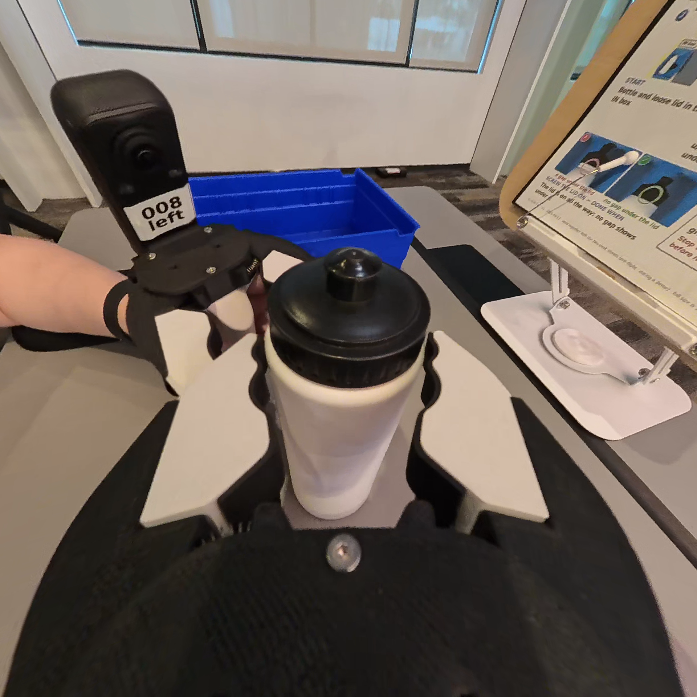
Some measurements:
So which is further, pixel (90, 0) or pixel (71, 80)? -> pixel (90, 0)
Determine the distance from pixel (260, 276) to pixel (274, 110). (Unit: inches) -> about 110.8 inches
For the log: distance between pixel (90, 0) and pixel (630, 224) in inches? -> about 115.6 inches
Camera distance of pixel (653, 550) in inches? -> about 9.7 inches
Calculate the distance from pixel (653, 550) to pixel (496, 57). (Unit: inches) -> about 144.6 inches
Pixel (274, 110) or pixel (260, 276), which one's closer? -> pixel (260, 276)
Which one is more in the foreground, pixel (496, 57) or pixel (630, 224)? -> pixel (630, 224)
